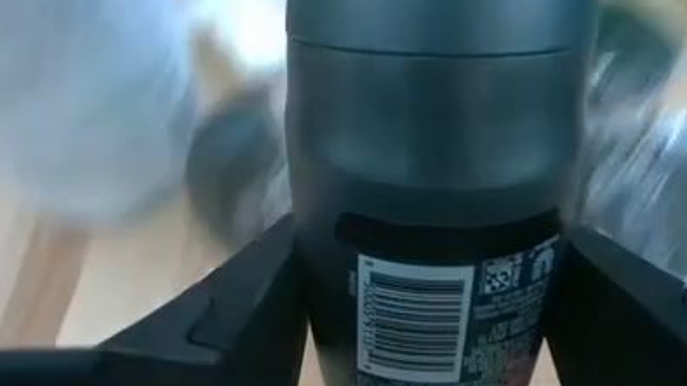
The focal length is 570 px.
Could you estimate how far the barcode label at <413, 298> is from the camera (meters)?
0.08 m.
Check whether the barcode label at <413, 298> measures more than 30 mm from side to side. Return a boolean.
False
